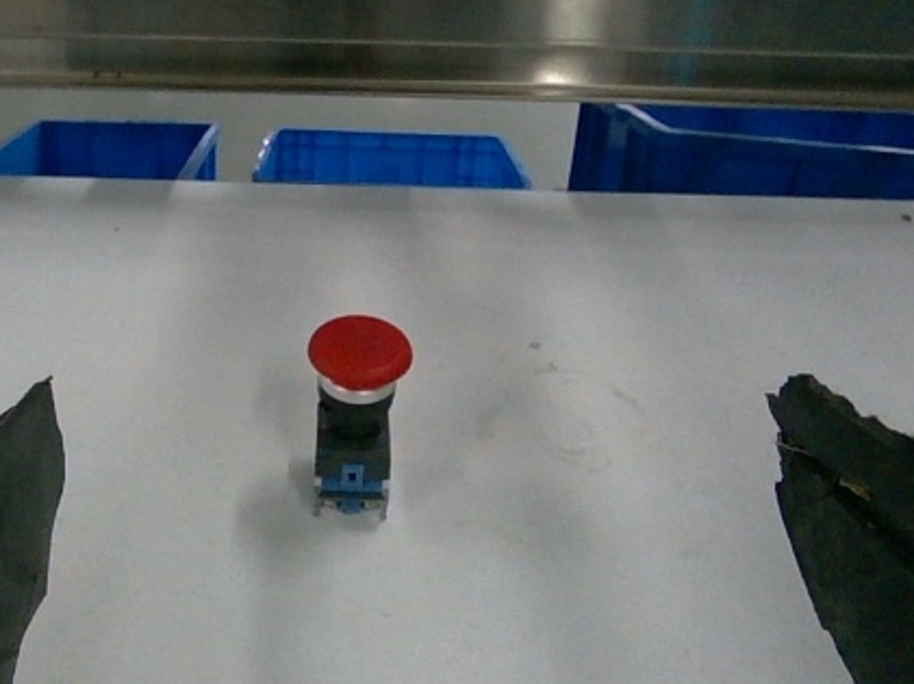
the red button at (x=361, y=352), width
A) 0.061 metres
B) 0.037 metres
B

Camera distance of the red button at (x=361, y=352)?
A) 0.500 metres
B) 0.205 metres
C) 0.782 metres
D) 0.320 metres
D

